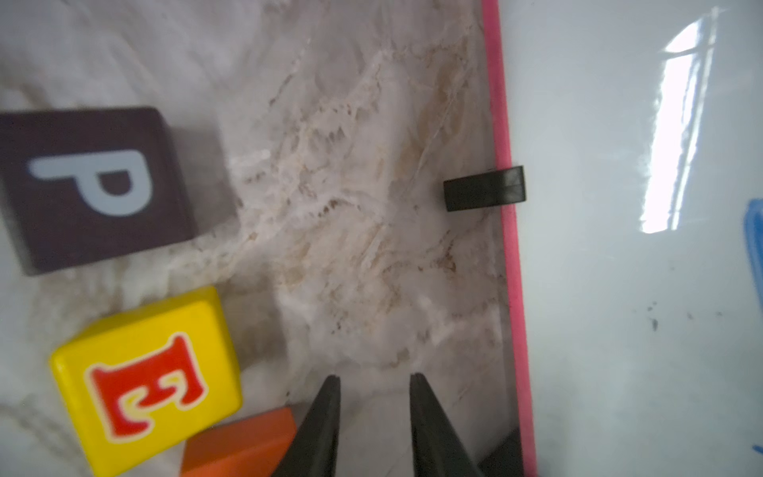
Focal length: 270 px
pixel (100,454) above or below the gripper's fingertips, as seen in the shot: below
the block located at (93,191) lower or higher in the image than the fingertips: higher
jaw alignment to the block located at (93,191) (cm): 6.3 left and 7.0 up
